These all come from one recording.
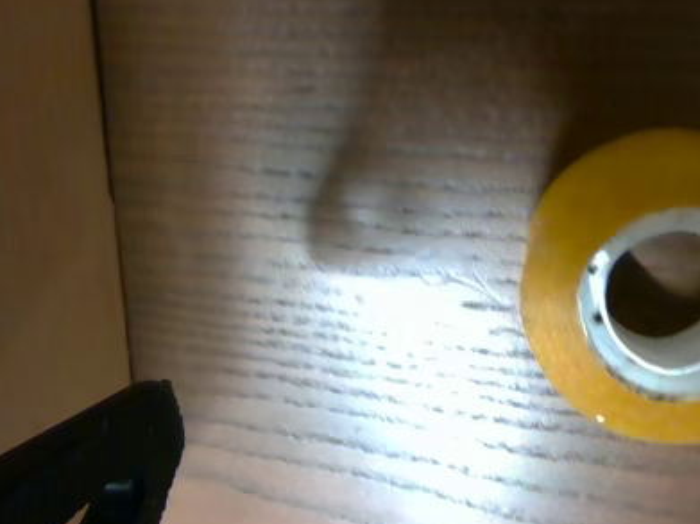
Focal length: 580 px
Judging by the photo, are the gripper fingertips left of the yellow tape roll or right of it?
Left
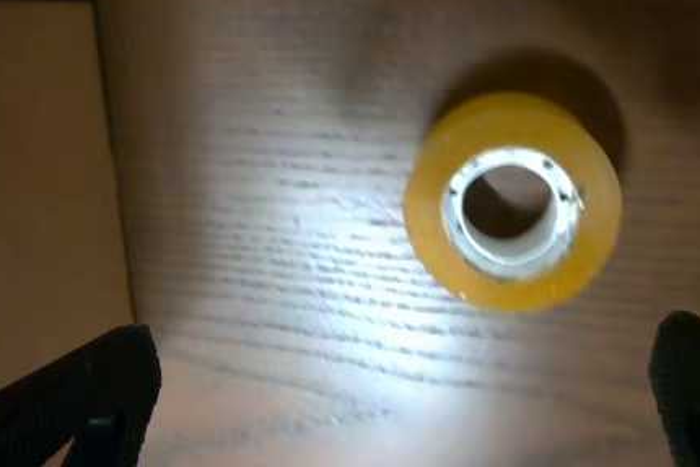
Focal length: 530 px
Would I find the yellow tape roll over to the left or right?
Right
